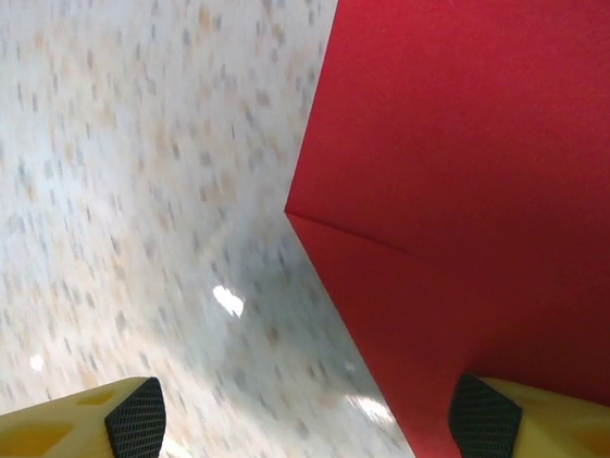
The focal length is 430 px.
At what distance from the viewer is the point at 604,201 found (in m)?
0.08

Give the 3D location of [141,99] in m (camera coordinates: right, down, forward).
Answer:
(-0.042, -0.034, 0.111)

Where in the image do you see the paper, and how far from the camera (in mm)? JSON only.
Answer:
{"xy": [478, 160], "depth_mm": 83}

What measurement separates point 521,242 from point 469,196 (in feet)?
0.04

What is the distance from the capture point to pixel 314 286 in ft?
0.33

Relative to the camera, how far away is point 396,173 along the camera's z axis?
0.292 ft

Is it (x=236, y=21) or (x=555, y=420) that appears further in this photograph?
(x=236, y=21)

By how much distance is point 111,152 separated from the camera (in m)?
0.12

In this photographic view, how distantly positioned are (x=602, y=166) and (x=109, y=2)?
12.0 centimetres

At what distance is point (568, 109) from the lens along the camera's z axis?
0.08 meters

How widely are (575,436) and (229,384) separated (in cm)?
7.8

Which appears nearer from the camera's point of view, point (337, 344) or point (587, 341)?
point (587, 341)

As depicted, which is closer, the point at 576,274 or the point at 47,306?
the point at 576,274

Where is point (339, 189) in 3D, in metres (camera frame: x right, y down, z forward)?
(0.008, -0.009, 0.094)

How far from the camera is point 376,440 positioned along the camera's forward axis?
0.325 feet

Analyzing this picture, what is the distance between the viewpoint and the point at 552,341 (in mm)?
82

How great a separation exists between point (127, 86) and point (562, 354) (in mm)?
119

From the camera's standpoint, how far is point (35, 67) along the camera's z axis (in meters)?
0.12
